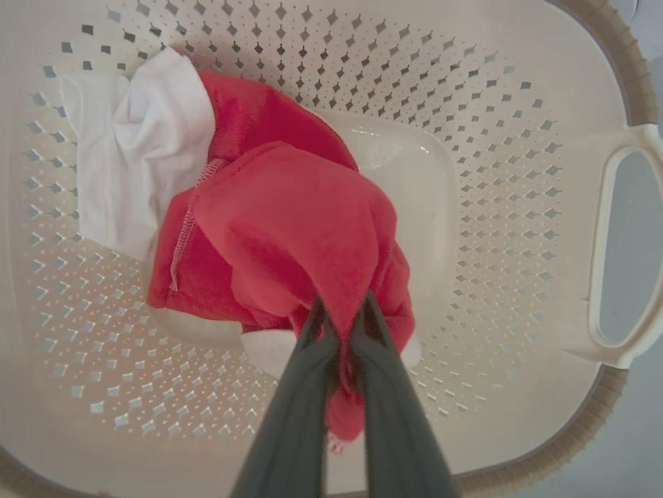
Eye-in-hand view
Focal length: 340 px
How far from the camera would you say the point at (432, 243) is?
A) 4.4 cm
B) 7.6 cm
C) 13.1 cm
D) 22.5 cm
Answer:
D
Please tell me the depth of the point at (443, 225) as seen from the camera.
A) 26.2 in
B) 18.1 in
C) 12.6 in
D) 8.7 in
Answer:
D
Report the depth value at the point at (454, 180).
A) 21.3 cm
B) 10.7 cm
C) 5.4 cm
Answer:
A
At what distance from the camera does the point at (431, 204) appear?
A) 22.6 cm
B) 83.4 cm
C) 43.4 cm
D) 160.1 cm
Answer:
A
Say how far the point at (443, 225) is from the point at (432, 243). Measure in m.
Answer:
0.014 m
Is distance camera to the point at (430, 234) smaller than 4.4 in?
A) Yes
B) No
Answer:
B
